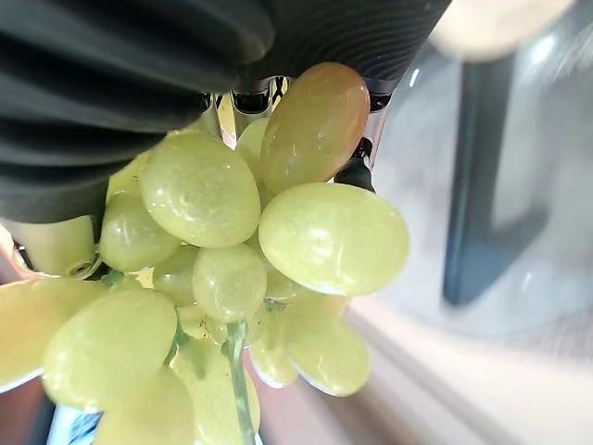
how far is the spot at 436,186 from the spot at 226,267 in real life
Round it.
Approx. 56 centimetres

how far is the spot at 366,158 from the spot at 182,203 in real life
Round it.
Approx. 7 centimetres

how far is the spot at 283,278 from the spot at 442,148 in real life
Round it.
Approx. 52 centimetres

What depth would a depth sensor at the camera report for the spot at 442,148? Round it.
Approx. 50 centimetres

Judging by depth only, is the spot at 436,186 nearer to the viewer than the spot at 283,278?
Nope

